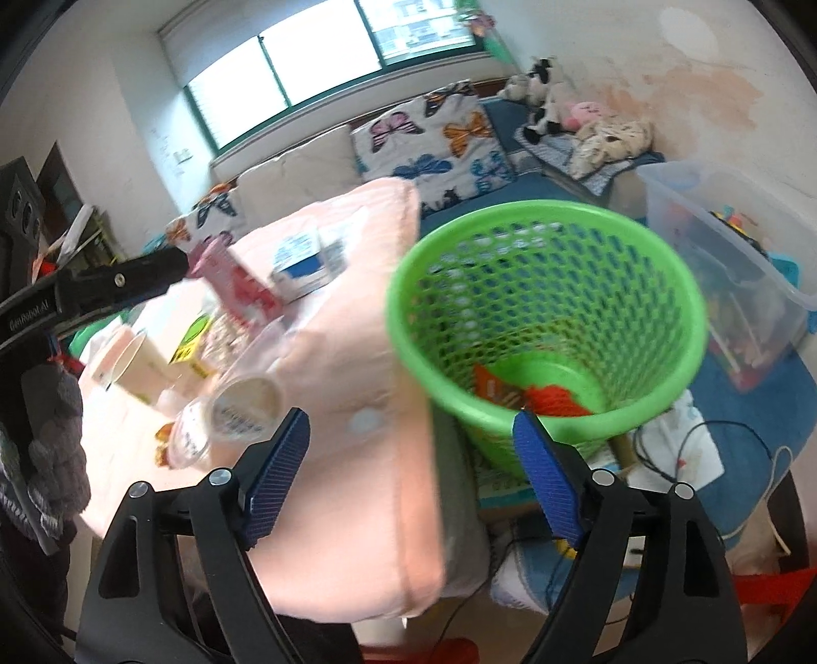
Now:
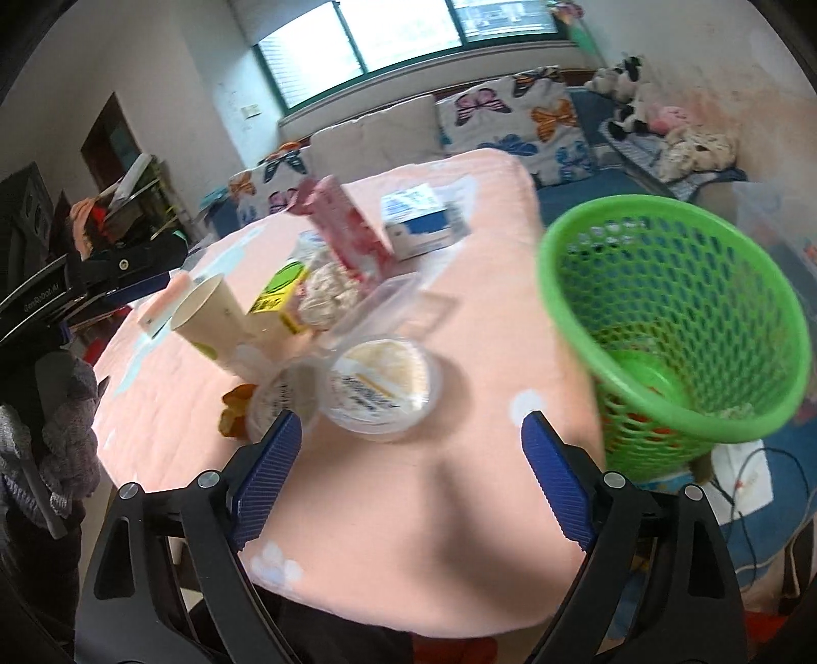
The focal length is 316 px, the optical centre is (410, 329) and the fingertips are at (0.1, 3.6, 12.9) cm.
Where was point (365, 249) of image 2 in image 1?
[250, 299]
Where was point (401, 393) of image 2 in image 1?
[265, 417]
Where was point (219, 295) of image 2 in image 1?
[144, 351]
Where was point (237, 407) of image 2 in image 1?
[164, 441]
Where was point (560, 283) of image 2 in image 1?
[406, 309]
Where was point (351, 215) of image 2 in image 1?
[235, 272]
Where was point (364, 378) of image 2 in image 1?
[237, 409]
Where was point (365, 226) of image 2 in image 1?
[250, 278]
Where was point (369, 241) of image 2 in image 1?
[254, 292]
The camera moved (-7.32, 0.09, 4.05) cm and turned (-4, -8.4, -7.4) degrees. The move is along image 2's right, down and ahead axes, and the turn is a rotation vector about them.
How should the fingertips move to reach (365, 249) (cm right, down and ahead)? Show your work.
Same point in image 1: (250, 299)
Lens distortion: too large to triangulate
Depth by eye ≈ 26.0 cm
Right of the camera ≈ -3.8 cm
Down from the camera ≈ -6.8 cm
Offset = (right, down, depth) - fingertips = (-3.8, -6.8, 26.0) - (0.1, 3.6, 12.9) = (-3.9, -10.4, 13.1) cm
Between the fingers? no
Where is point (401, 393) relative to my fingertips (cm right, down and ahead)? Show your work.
Same point in image 1: (265, 417)
Lens distortion: too large to triangulate
Depth by eye ≈ 17.3 cm
Right of the camera = (x - centre x) · depth / focal length = (401 - 410) · 17.3 / 316 = -0.5 cm
Down from the camera = (y - centre y) · depth / focal length = (393 - 329) · 17.3 / 316 = 3.5 cm
Offset = (right, down, depth) - fingertips = (-0.5, 3.5, 17.3) - (0.1, 3.6, 12.9) = (-0.6, -0.1, 4.4) cm
Between the fingers? no
